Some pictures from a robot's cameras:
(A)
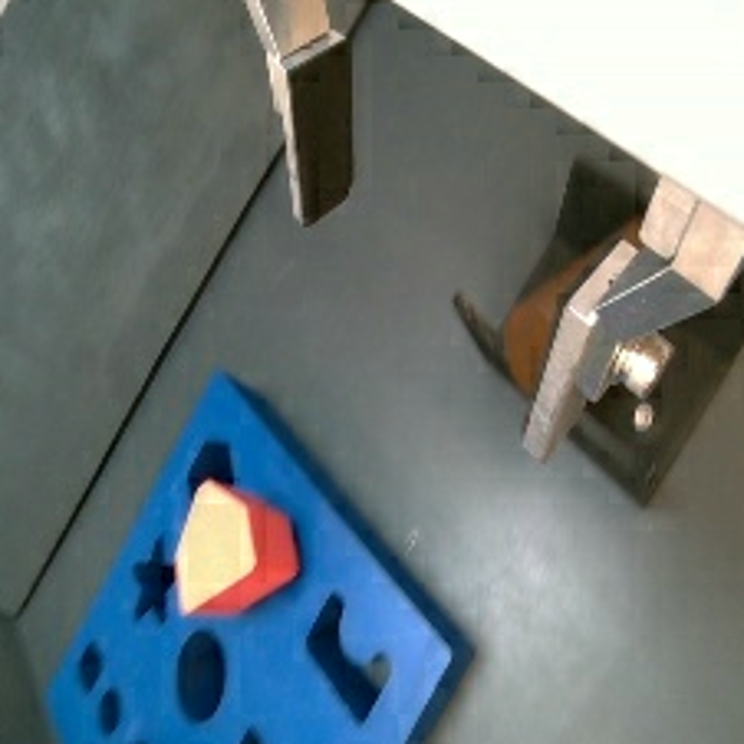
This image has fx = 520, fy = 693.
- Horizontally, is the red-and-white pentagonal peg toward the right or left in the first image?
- Left.
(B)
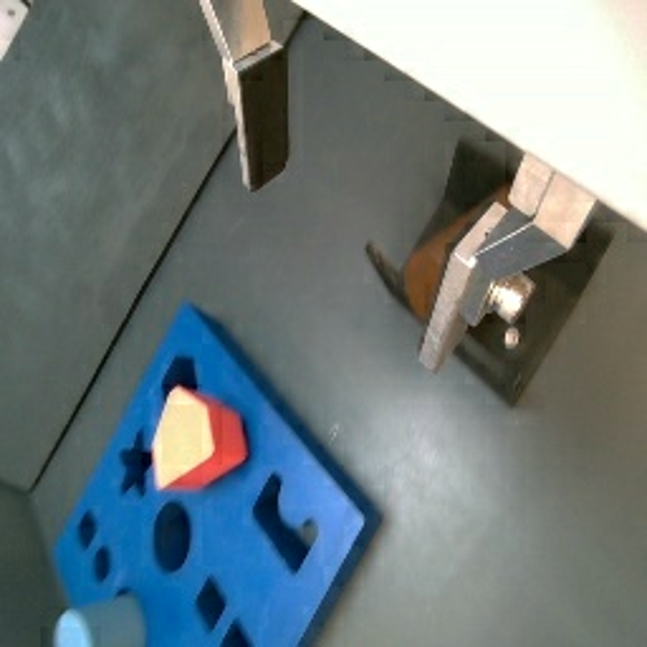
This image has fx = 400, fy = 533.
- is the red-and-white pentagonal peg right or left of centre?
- Left.
